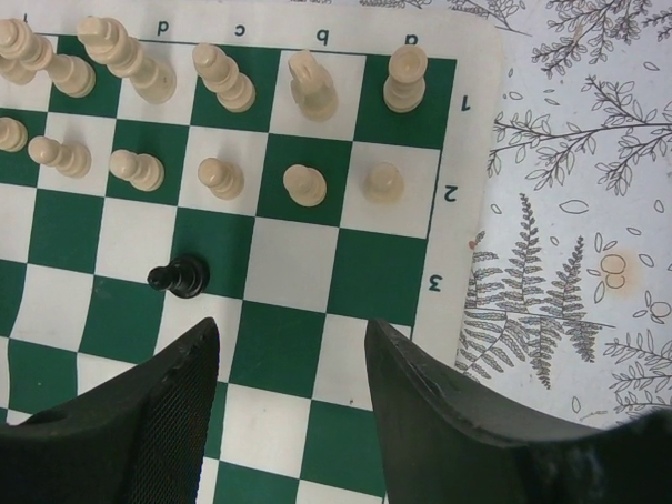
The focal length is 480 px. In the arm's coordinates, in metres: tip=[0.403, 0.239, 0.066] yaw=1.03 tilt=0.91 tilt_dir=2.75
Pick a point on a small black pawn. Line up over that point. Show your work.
Small black pawn: at (181, 278)
Where the gripper would land: (320, 317)
Gap right in the image ≈ -0.056 m
Gap up in the image ≈ 0.017 m
Image right, in the arm's axes = (cos(yaw), sin(yaw)) = (cos(1.03), sin(1.03)) = (0.515, 0.857)
Image up, in the arm's axes = (-sin(yaw), cos(yaw)) = (-0.857, 0.515)
Move = gap right × image right + gap up × image up = -0.056 × (0.515, 0.857) + 0.017 × (-0.857, 0.515) = (-0.043, -0.039) m
Goal = tip + move = (0.403, 0.239) + (-0.043, -0.039) = (0.360, 0.200) m
Distance to move = √((-0.043)² + (-0.039)²) = 0.058 m
Already lined up (within 0.02 m)? 0.058 ≥ 0.02, so no
